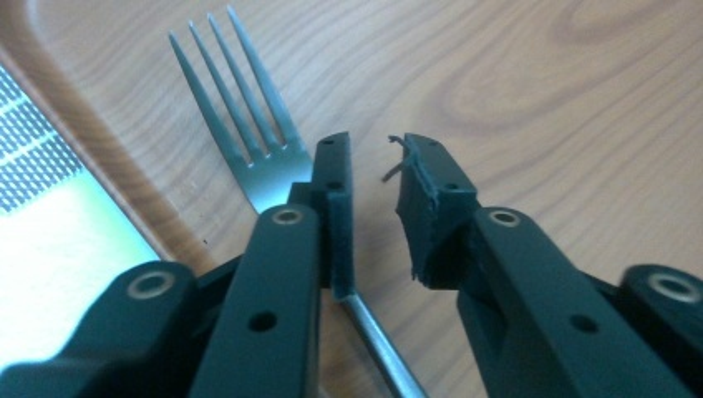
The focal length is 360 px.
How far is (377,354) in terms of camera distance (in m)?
0.12

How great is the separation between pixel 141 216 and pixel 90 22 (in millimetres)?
61

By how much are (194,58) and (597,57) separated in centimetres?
16.0

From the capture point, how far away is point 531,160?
0.14 meters

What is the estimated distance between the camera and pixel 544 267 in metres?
0.06

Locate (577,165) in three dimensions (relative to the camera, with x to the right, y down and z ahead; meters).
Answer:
(0.091, -0.014, 0.144)

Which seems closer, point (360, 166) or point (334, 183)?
point (334, 183)

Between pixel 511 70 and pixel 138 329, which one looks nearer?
pixel 138 329

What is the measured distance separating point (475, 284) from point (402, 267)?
46 mm

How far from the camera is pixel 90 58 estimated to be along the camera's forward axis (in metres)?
0.10

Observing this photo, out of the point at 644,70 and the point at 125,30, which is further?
the point at 644,70

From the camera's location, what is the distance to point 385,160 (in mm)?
125

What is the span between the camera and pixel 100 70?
0.347 ft

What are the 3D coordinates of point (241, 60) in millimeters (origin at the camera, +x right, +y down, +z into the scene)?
(-36, -45, 117)

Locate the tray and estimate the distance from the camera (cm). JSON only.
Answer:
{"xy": [513, 82], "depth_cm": 14.0}

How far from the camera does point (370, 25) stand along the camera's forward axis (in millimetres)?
128

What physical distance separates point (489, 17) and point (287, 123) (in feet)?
0.30

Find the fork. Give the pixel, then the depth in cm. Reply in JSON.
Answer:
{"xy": [281, 174], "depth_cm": 11.5}

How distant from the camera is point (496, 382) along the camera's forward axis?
0.217 ft
